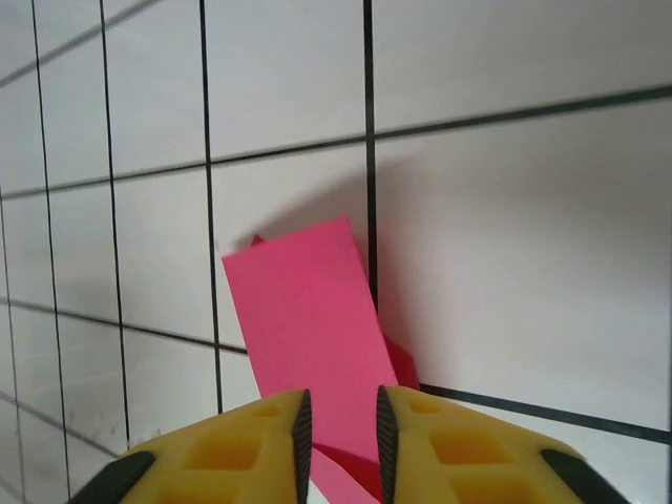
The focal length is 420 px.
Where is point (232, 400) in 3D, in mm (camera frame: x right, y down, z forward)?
(-57, 79, 227)

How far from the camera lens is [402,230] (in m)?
0.163

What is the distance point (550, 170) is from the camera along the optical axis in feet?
0.435

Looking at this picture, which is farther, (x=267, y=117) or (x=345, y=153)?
(x=267, y=117)

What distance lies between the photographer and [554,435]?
13.8 cm

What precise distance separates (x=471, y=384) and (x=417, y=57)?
123mm

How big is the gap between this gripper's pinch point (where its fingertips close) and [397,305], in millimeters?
79

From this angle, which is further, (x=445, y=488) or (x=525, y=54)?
(x=525, y=54)

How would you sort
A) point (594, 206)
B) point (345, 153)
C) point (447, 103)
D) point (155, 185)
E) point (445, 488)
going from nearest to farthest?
1. point (445, 488)
2. point (594, 206)
3. point (447, 103)
4. point (345, 153)
5. point (155, 185)

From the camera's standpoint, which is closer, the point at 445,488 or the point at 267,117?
the point at 445,488

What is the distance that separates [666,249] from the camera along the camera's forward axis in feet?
0.386

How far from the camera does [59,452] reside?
1.181 feet

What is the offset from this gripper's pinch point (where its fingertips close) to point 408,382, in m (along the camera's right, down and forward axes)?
(0.027, 0.015, 0.070)

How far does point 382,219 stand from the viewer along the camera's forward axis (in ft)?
0.549

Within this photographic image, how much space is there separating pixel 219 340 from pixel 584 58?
0.204 metres

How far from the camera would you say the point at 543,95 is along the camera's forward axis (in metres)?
0.132

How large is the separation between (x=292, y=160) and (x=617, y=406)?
0.154m

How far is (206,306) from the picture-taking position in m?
0.233

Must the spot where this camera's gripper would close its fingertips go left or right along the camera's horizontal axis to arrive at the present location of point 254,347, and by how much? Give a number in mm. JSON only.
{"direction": "left", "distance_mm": 41}

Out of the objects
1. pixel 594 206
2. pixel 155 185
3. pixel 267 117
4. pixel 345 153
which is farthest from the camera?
pixel 155 185

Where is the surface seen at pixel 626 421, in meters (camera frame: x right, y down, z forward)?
(0.089, 0.051, 0.126)

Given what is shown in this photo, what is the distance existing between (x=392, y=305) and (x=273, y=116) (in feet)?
0.341

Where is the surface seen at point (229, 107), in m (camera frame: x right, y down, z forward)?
(-0.054, -0.076, 0.211)

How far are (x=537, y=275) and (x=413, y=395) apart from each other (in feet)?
0.252

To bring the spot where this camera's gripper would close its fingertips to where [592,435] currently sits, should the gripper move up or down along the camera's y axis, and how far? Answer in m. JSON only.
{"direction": "down", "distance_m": 0.023}

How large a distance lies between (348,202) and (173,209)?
4.75 inches

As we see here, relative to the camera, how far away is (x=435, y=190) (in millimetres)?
154
